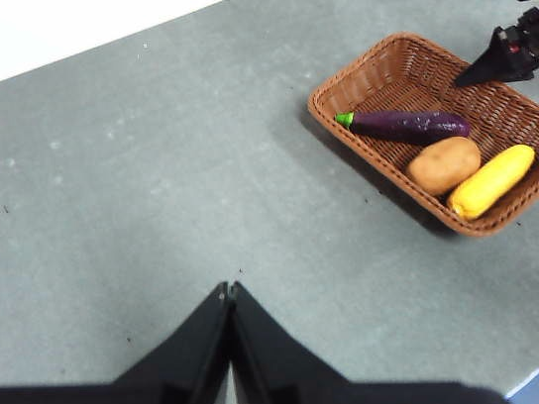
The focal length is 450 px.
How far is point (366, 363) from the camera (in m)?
0.464
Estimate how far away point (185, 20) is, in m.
0.838
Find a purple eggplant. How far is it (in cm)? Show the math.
Position in the image: (409, 123)
Edges: (401, 141), (402, 110)
Size in the image = sqrt((402 - 401)**2 + (141 - 110)**2) = 31 px
Physical size ~ 4.0 cm
Distance = focal length * physical size / size in the image = 450 * 4.0 / 31 = 58.1 cm
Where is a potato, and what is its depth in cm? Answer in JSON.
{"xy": [443, 164], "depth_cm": 53.5}
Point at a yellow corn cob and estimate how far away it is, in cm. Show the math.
Position in the image: (492, 180)
Edges: (482, 168), (505, 194)
Size in the image = sqrt((505 - 482)**2 + (194 - 168)**2) = 35 px
Physical size ~ 3.8 cm
Distance = focal length * physical size / size in the image = 450 * 3.8 / 35 = 48.9 cm
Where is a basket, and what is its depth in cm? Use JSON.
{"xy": [378, 164], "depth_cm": 54.8}
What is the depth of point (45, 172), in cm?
63.5
